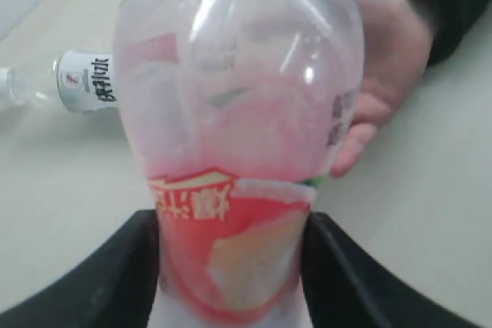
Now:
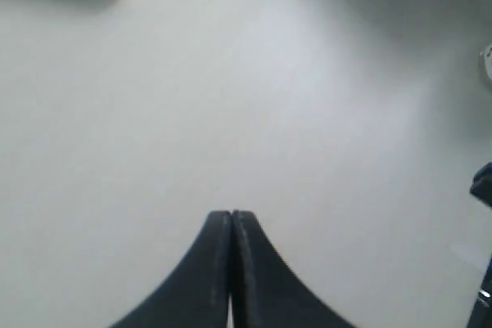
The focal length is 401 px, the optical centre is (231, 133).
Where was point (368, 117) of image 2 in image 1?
[477, 113]
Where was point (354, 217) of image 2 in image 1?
[470, 229]
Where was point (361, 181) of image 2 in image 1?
[475, 187]
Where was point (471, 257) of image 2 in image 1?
out of view
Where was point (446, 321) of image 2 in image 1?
out of view
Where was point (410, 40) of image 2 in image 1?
out of view
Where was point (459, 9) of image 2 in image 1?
out of view
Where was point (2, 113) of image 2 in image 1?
[114, 156]
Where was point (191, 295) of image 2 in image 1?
on the gripper
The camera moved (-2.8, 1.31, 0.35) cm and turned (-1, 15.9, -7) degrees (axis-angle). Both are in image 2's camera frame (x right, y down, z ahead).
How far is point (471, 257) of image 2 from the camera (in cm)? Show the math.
Same point in image 1: out of view, so can't triangulate
Estimated depth ≈ 39.9 cm
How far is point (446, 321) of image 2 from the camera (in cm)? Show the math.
Same point in image 1: out of view, so can't triangulate
Estimated depth ≈ 36.9 cm
